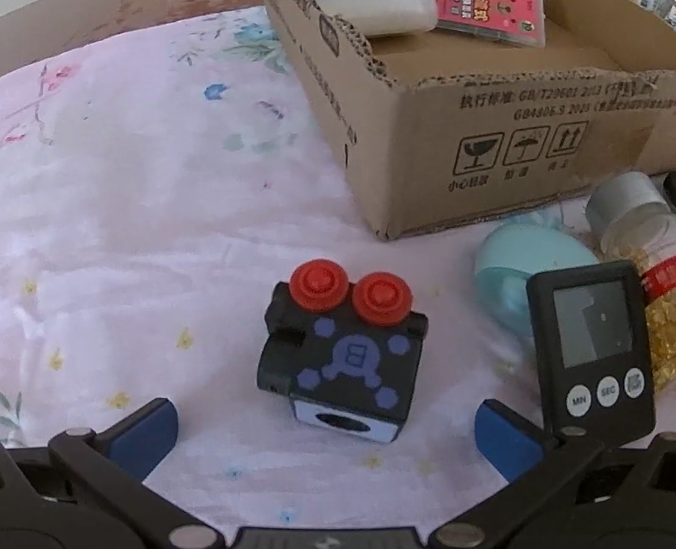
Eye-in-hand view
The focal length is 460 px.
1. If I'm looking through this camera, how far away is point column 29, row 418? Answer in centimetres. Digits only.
13.5
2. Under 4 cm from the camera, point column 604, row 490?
No
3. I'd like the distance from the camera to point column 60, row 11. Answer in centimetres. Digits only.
39.2
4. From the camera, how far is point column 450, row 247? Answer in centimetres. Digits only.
18.8
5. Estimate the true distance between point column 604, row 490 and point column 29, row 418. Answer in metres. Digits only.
0.183
